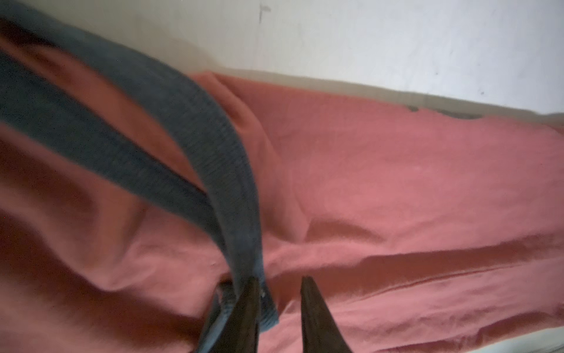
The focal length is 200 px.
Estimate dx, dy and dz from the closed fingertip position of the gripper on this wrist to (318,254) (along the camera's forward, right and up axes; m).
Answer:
(0.027, 0.024, 0.005)

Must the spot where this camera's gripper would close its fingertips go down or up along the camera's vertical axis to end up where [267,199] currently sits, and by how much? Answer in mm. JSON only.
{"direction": "up", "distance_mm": 39}

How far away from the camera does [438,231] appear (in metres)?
0.134

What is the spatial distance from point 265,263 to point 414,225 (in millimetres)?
97

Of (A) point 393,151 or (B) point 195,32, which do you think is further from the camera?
(A) point 393,151

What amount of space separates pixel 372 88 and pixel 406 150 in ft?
0.121

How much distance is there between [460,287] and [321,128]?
0.180m

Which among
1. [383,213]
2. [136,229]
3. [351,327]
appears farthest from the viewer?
[351,327]

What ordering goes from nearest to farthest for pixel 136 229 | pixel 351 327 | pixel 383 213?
1. pixel 136 229
2. pixel 383 213
3. pixel 351 327

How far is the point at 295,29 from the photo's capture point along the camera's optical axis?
0.079m

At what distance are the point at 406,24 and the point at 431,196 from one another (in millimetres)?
89

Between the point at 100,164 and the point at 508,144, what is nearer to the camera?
the point at 100,164

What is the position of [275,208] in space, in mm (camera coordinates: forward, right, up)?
(102, -3, -16)

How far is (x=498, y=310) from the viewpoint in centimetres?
19.4

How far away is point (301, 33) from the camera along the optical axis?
0.080m

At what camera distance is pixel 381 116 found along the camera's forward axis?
0.317 ft

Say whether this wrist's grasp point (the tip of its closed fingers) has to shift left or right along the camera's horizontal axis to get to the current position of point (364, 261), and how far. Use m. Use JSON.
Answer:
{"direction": "right", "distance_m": 0.057}

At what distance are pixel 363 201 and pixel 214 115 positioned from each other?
3.44 inches

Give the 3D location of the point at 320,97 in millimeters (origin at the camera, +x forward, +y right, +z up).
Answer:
(89, 18, 33)

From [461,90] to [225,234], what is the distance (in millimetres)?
142

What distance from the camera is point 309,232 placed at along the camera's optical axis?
0.370ft

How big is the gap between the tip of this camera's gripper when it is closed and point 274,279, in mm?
31

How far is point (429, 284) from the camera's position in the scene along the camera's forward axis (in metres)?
0.146

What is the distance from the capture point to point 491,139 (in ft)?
0.378

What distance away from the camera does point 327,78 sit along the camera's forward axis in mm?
89

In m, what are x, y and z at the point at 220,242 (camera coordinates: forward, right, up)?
(0.101, -0.031, -0.032)

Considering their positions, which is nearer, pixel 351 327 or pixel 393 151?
pixel 393 151
